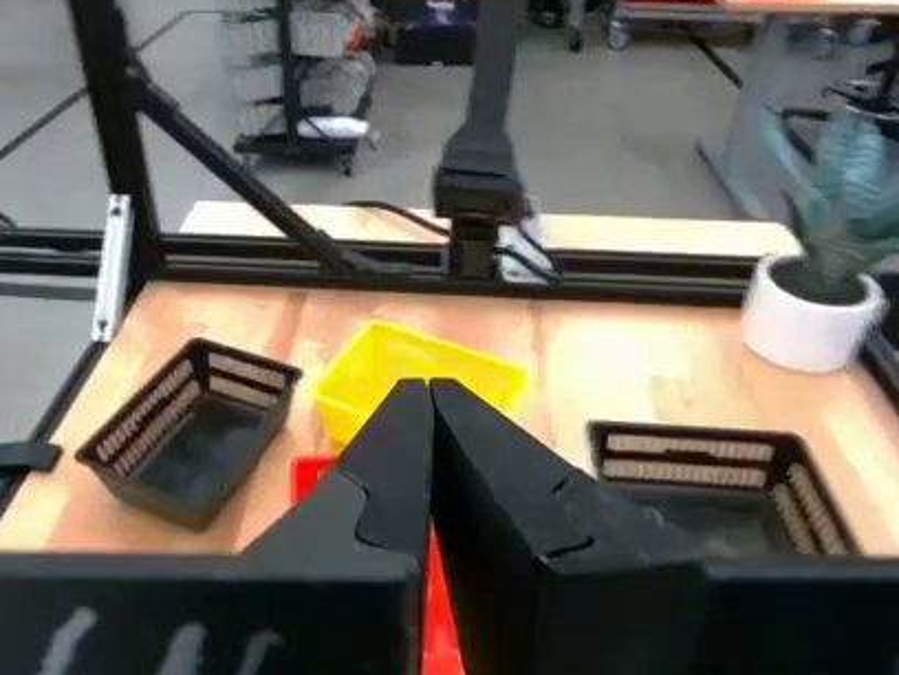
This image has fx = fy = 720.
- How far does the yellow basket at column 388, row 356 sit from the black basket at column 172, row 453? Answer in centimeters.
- Approximately 20.0 centimeters.
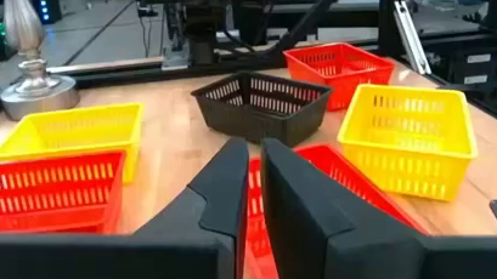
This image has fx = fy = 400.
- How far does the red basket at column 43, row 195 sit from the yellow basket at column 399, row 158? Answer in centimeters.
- Approximately 33.7 centimeters.
